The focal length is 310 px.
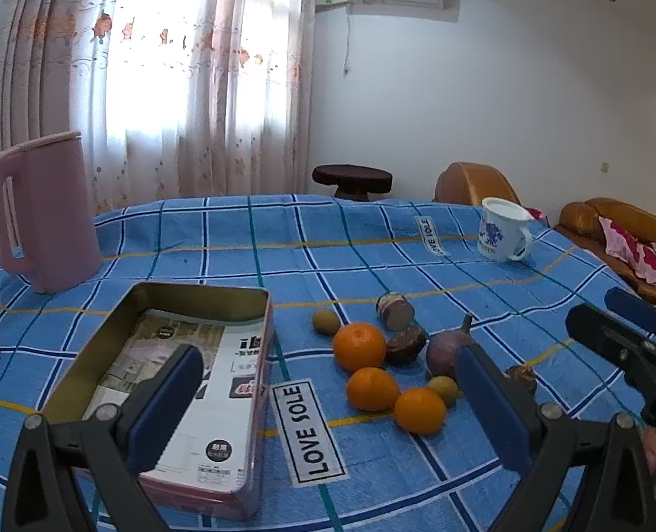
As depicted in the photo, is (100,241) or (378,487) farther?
(100,241)

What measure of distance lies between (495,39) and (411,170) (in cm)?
148.8

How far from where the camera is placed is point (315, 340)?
0.962 ft

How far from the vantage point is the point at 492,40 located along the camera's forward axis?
177.2cm

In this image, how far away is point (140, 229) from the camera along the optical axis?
0.440 m

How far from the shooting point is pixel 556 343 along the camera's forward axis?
28.3cm

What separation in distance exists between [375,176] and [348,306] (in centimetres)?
198.2

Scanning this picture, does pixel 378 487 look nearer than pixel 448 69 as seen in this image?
Yes

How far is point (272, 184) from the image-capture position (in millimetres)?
2170

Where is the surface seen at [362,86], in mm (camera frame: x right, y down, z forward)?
(295, -1547, 2289)

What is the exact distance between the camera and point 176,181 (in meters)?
1.254

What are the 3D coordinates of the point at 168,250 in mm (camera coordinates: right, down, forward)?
(-249, -24, 433)

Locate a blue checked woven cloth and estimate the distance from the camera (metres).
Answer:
(247, 243), 0.467 metres

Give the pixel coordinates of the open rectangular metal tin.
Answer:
(265,318)

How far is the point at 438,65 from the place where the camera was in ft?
6.649

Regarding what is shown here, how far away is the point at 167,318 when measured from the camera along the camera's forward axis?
0.947 feet

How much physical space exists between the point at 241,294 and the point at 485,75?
8.880 feet

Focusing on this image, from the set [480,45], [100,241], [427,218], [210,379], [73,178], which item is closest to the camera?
[210,379]

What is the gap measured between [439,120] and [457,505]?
2.649 m
